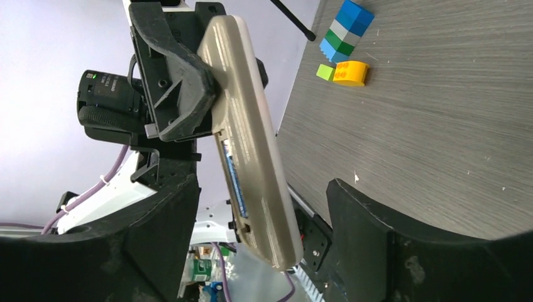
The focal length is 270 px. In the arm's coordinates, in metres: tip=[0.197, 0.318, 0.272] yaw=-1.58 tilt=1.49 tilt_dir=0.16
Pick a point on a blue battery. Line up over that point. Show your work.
Blue battery: pixel (234, 179)
Where the gripper would land: (262, 182)
Offset right in the picture ≈ -0.003 m
Offset up in the picture ≈ 0.000 m
Picture right, in the arm's axes = (cos(yaw), sin(yaw)) = (cos(-1.58), sin(-1.58)) = (-0.009, -1.000)
Picture up, in the arm's axes = (-sin(yaw), cos(yaw)) = (1.000, -0.009)
Move = offset right × picture right + offset up × picture up = -0.003 × (-0.009, -1.000) + 0.000 × (1.000, -0.009) = (0.000, 0.003) m
Target = tip + move = (0.197, 0.318) + (0.000, 0.003) = (0.197, 0.321) m
Length of the move = √(0.000² + 0.003²) = 0.003 m
Lined up before the move (within 0.02 m)? 0.003 < 0.02, so yes
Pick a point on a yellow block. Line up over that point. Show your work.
Yellow block: pixel (351, 72)
Where the gripper would land: (262, 182)
Offset right in the picture ≈ -0.105 m, after correcting for the viewing angle (in raw pixels, the point is right of the landing spot)
Offset up in the picture ≈ 0.268 m
Picture right, in the arm's axes = (cos(yaw), sin(yaw)) = (cos(-1.58), sin(-1.58)) = (-0.009, -1.000)
Picture up, in the arm's axes = (-sin(yaw), cos(yaw)) = (1.000, -0.009)
Move = offset right × picture right + offset up × picture up = -0.105 × (-0.009, -1.000) + 0.268 × (1.000, -0.009) = (0.269, 0.103) m
Target = tip + move = (0.197, 0.318) + (0.269, 0.103) = (0.466, 0.421) m
Length of the move = √(0.269² + 0.103²) = 0.288 m
Lined up before the move (within 0.02 m)? 0.288 ≥ 0.02, so no
